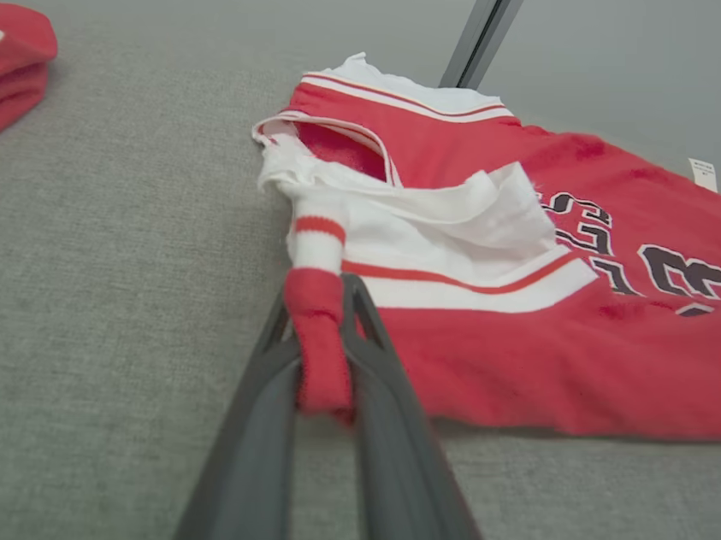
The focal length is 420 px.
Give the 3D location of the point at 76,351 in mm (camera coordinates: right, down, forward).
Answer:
(-90, 26, 127)

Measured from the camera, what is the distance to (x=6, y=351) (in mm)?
121

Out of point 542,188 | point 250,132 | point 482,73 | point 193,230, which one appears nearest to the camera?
point 193,230

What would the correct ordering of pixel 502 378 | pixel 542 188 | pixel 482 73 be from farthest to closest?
pixel 482 73, pixel 542 188, pixel 502 378

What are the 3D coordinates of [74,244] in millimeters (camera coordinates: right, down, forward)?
(-107, -9, 150)

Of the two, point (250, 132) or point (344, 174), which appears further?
point (250, 132)

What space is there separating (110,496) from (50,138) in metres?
0.163

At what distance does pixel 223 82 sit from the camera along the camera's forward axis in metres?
0.265

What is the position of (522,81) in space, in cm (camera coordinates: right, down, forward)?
(26.5, -30.9, 68.7)

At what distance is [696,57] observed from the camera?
0.665 m

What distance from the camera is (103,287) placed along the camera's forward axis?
5.62 inches

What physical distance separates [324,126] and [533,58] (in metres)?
0.578

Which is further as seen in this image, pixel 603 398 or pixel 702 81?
pixel 702 81

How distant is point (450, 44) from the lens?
0.637 m

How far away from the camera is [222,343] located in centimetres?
14.3

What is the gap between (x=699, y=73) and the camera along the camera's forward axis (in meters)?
0.683

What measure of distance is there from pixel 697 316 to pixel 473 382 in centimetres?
14.0

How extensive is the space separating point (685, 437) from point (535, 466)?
0.250 ft

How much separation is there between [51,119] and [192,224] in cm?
10.1

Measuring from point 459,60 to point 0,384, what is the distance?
70.1cm

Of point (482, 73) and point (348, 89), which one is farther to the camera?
point (482, 73)

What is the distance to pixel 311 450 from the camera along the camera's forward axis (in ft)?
0.424

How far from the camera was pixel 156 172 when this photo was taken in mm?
186
